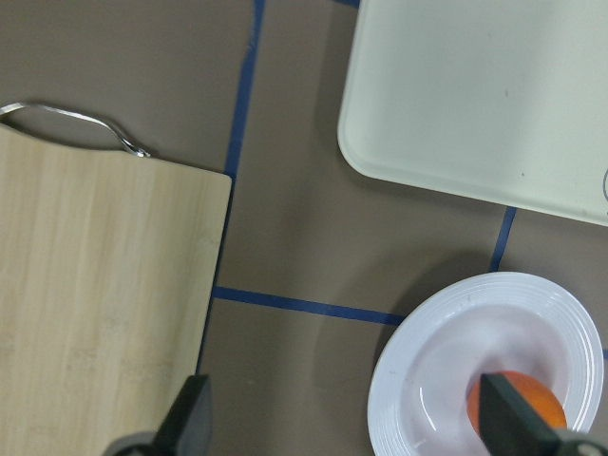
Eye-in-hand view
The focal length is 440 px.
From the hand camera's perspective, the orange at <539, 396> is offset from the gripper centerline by 122 millimetres down.
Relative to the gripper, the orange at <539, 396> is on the right.
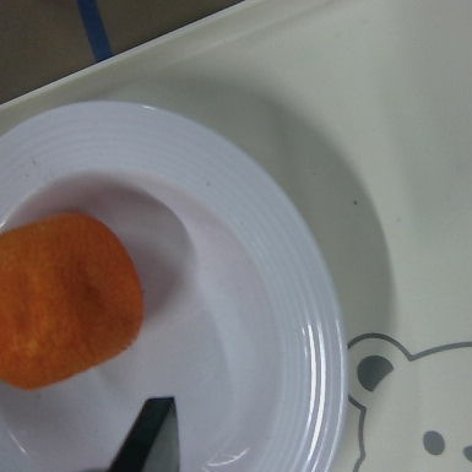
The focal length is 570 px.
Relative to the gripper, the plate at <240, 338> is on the left.
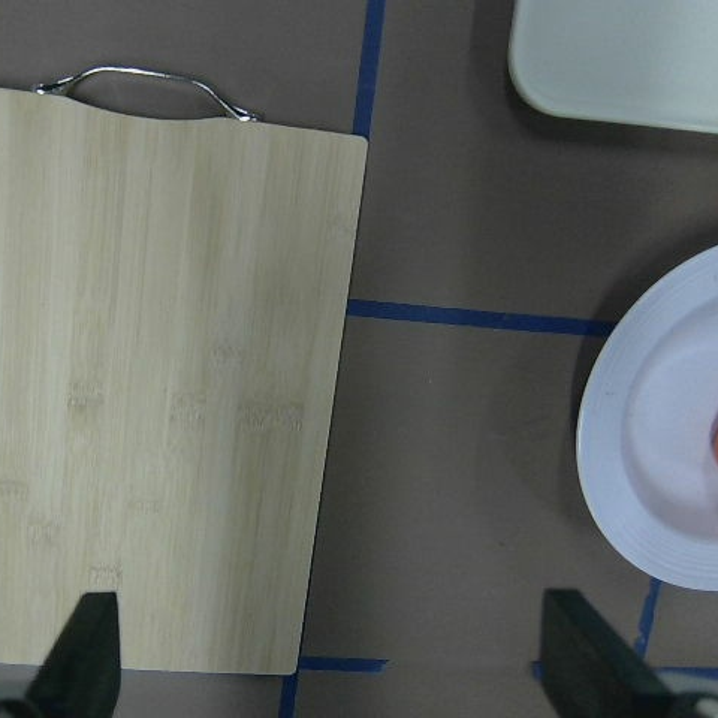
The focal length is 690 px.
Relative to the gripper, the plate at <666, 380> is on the right.
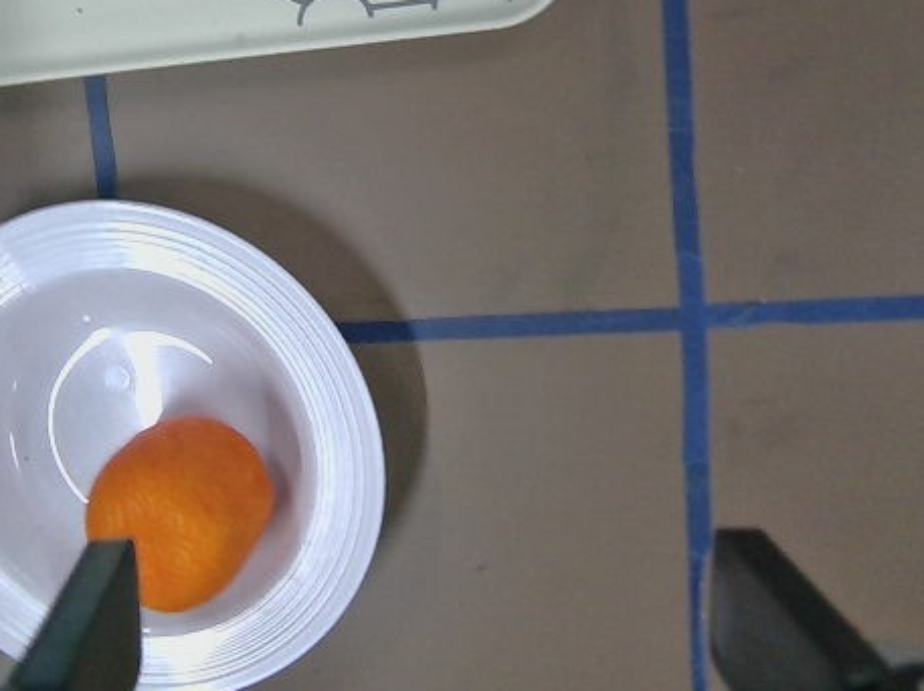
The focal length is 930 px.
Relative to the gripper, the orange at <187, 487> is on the left.
